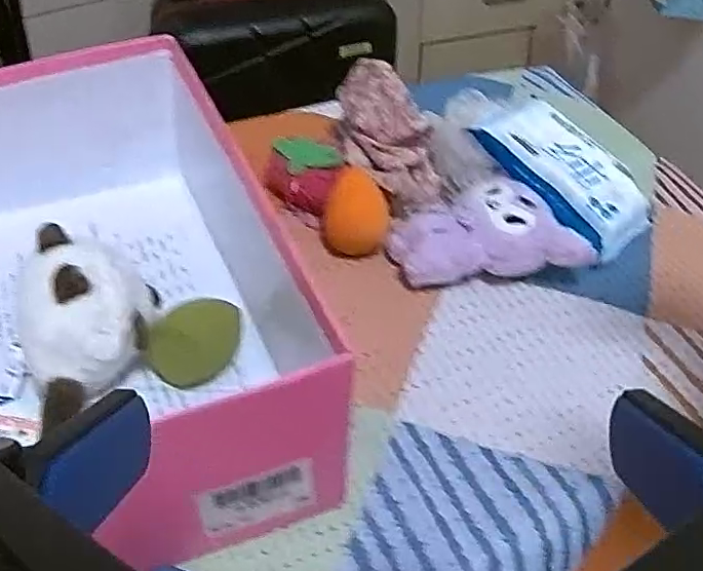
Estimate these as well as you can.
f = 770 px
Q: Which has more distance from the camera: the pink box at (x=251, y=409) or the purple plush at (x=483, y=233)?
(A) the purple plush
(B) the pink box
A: A
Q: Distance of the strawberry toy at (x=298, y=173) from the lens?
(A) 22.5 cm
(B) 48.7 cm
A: B
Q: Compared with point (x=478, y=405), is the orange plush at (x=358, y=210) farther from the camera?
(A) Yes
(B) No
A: A
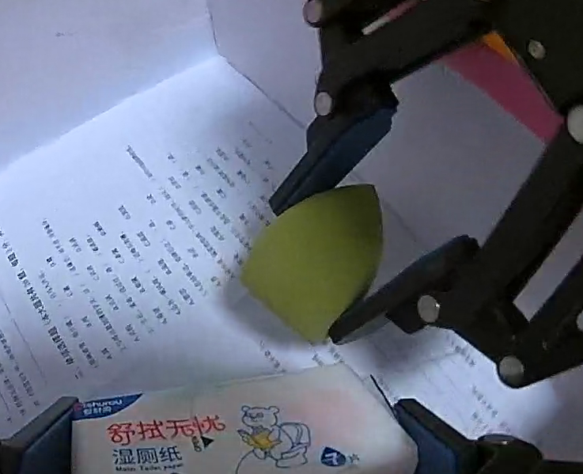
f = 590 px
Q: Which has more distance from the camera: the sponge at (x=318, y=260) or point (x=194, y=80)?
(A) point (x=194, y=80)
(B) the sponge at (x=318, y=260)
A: A
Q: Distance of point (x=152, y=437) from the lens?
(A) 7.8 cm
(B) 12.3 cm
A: B
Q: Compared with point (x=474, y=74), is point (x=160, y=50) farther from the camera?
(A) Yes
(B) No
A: A
